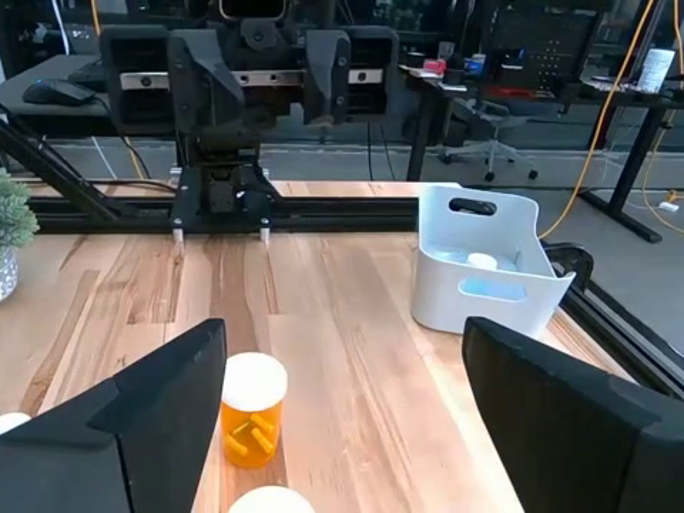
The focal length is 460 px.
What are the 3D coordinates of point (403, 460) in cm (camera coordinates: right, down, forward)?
(4.3, 14.4, 32.8)

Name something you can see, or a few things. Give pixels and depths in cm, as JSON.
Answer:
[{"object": "bottle", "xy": [252, 406], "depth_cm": 27.6}]

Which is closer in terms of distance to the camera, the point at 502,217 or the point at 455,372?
the point at 455,372

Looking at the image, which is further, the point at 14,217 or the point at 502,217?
the point at 502,217

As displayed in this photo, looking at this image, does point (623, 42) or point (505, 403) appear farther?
point (623, 42)

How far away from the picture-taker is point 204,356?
0.09 m

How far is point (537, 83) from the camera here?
2.26 m

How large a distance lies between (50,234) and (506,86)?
2.20 metres

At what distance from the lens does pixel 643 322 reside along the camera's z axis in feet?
6.92

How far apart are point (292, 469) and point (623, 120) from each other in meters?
4.06

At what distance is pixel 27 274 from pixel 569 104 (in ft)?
8.05

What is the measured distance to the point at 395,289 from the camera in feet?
1.69

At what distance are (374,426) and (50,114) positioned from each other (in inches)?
30.61

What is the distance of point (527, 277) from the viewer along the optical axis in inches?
16.18

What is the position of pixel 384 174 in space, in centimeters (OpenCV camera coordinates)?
(29.1, -57.7, 329.8)

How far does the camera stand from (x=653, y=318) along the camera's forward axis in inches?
84.32

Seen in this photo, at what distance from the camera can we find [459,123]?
3513mm

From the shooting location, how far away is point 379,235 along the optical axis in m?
0.63
